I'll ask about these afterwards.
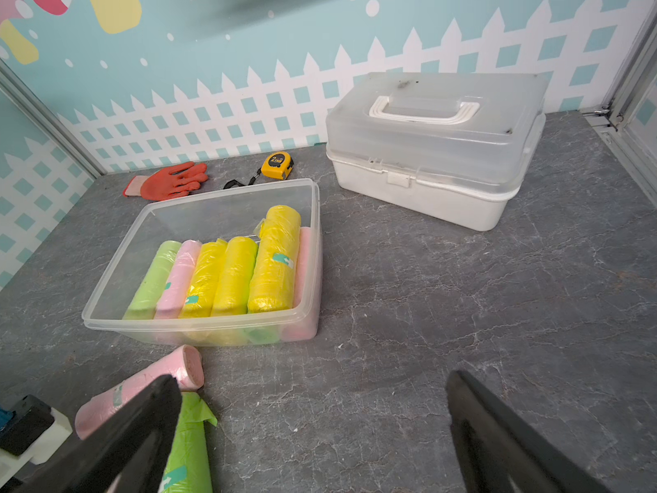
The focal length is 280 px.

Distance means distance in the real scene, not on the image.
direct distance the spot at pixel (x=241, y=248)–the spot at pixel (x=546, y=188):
45.0 cm
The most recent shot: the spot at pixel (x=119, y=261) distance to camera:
37.7 cm
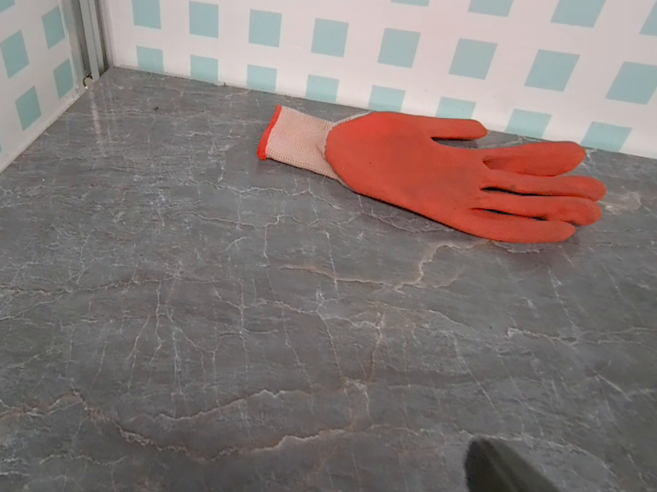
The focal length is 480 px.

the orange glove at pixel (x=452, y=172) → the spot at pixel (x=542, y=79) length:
15.2 cm
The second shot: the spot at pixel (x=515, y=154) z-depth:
37.2 cm
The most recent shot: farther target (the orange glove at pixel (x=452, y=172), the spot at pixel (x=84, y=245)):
the orange glove at pixel (x=452, y=172)
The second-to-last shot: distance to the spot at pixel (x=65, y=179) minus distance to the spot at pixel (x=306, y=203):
28.4 cm
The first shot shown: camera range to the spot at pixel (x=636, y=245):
34.9 cm
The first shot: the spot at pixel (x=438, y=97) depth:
37.7 cm
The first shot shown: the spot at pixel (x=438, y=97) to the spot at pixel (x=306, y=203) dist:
22.4 cm
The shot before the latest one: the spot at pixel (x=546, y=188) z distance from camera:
42.1 cm
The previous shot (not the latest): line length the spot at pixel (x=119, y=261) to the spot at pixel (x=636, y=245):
66.2 cm
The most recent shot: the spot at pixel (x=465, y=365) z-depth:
26.7 cm
